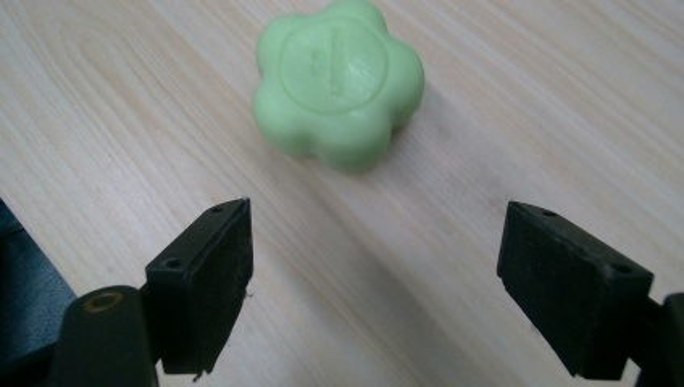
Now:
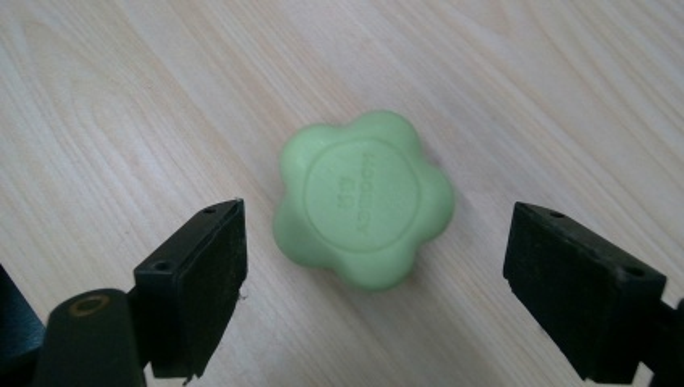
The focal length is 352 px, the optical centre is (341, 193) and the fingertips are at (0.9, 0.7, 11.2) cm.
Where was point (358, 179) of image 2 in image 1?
[328, 51]
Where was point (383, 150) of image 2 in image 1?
[350, 25]
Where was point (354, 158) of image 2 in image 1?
[323, 34]
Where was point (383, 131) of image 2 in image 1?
[349, 12]
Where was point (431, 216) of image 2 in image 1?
[401, 80]
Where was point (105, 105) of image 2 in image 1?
[94, 42]
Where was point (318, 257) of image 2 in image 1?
[296, 125]
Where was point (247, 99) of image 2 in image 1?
[227, 25]
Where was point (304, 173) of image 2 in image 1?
[277, 52]
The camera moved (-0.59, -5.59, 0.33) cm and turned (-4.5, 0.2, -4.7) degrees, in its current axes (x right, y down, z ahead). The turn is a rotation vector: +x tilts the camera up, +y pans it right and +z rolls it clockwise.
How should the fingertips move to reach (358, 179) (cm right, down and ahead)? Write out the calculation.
Match in image 1: (328, 51)
Lens distortion: small
With the camera's turn undone = (328, 51) rotated by (4.5, -0.2, 4.7) degrees = (340, 17)
Shift in y = 17 − 179 = -162 px
Pixels from centre = 17 − 193 = -176 px
Depth = (focal length × move down − pixels from centre × move ahead) ÷ shift = (352 × (-5.59) − (-176) × 0.33) ÷ (-162) = (-1967.68 − (-58.08)) ÷ (-162) = -1909.6 ÷ (-162) = 11.8 cm
Right of the camera = (x − centre x) × depth ÷ focal length = (358 − 341) × 11.8 ÷ 352 = 0.6 cm
Down from the camera = (y − centre y) × depth ÷ focal length = (179 − 193) × 11.8 ÷ 352 = -0.5 cm
From the fingertips = (right, down, depth) − fingertips = (0.6, -0.5, 11.8) − (0.9, 0.7, 11.2) = (-0.3, -1.2, 0.6) cm
Is that point where the fingertips would close? maybe
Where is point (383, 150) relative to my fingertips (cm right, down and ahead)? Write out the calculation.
Match in image 1: (350, 25)
Lens distortion: small
With the camera's turn undone = (350, 25) rotated by (4.5, -0.2, 4.7) degrees = (365, -9)
Shift in y = -9 − 150 = -159 px
Pixels from centre = -9 − 193 = -202 px
Depth = (focal length × move down − pixels from centre × move ahead) ÷ shift = (352 × (-5.59) − (-202) × 0.33) ÷ (-159) = (-1967.68 − (-66.66)) ÷ (-159) = -1901.02 ÷ (-159) = 12.0 cm
Right of the camera = (x − centre x) × depth ÷ focal length = (383 − 341) × 12.0 ÷ 352 = 1.4 cm
Down from the camera = (y − centre y) × depth ÷ focal length = (150 − 193) × 12.0 ÷ 352 = -1.5 cm
From the fingertips = (right, down, depth) − fingertips = (1.4, -1.5, 12.0) − (0.9, 0.7, 11.2) = (0.5, -2.2, 0.8) cm
Is that point where the fingertips would close? maybe
